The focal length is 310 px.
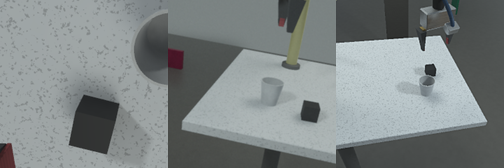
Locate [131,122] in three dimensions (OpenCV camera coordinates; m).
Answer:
(0.062, 0.050, 0.404)

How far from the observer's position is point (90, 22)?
1.200ft

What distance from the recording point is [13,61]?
15.91 inches

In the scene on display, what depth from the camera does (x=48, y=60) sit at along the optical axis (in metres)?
0.394

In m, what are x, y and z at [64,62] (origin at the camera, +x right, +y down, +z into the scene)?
(-0.022, -0.026, 0.391)

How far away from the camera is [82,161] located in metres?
0.442

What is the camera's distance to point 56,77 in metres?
0.401

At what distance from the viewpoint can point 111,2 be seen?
0.352m

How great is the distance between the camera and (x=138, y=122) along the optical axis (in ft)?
1.321

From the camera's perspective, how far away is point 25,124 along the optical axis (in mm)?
437

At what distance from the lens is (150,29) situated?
0.350 m
